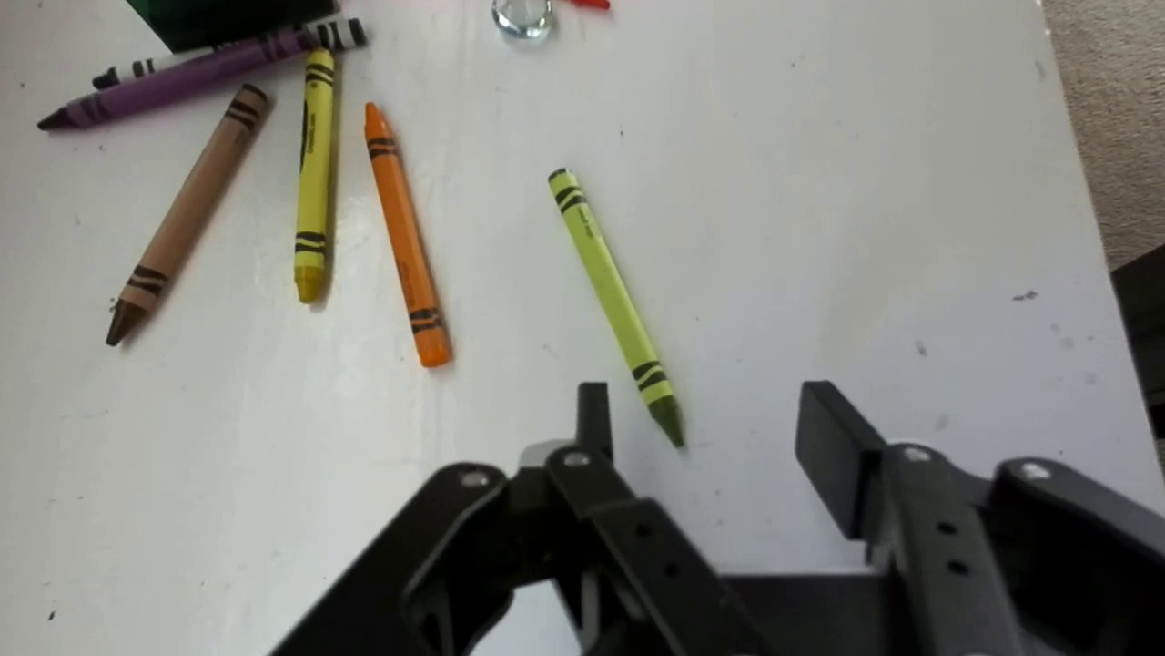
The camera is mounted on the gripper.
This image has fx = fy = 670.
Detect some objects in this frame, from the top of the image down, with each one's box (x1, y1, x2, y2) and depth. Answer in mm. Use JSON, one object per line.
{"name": "purple crayon", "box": [37, 27, 319, 131], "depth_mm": 218}
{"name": "yellow crayon", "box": [294, 49, 335, 303], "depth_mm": 206}
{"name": "brown crayon", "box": [106, 85, 268, 345], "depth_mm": 212}
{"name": "orange crayon", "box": [365, 103, 451, 367], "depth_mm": 193}
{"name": "lime green crayon", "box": [549, 169, 684, 447], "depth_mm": 193}

